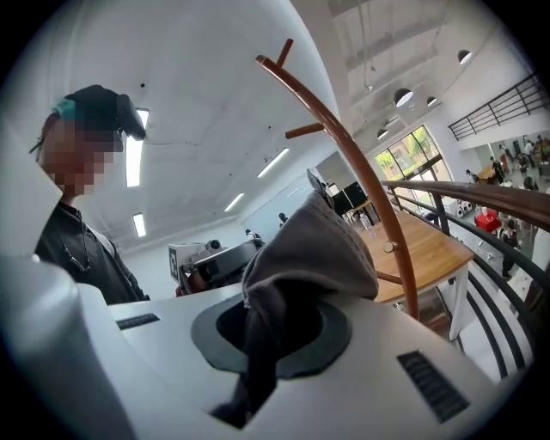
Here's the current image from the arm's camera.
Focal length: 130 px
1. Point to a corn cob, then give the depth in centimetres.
There isn't a corn cob in this view.
